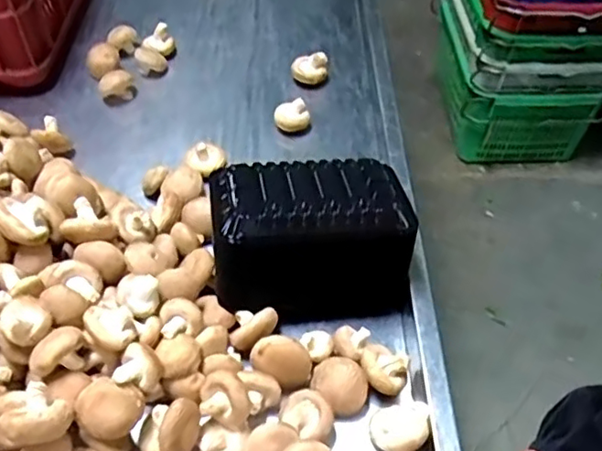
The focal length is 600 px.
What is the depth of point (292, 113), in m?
0.789
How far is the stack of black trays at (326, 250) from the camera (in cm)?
61.8
